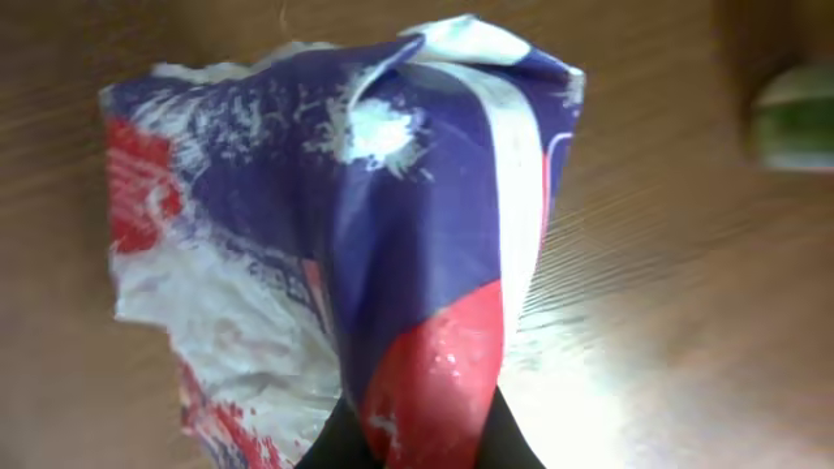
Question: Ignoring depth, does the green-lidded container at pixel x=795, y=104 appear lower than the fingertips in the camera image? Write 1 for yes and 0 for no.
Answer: 0

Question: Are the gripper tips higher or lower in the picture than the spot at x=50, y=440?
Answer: Higher

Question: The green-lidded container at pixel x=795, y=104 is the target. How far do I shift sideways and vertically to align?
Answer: Right: 23.4 cm, up: 3.6 cm

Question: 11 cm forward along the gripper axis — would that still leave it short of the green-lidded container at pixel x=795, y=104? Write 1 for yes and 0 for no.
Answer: 1

